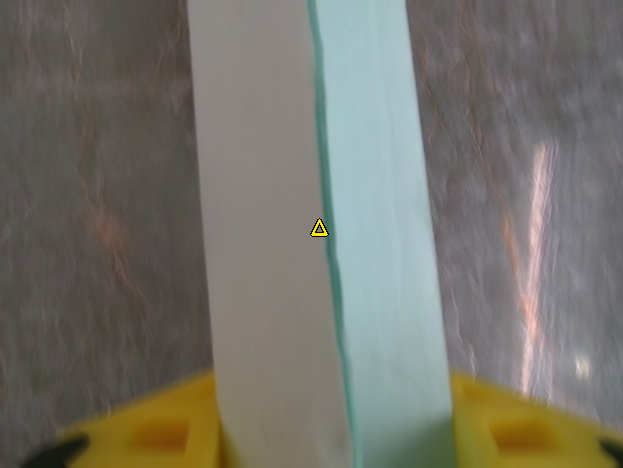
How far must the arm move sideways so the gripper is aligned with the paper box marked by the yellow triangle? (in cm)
Left: 0.3 cm.
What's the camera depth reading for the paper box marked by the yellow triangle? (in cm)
6.3 cm.
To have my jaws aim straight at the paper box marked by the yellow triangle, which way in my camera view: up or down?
Up.
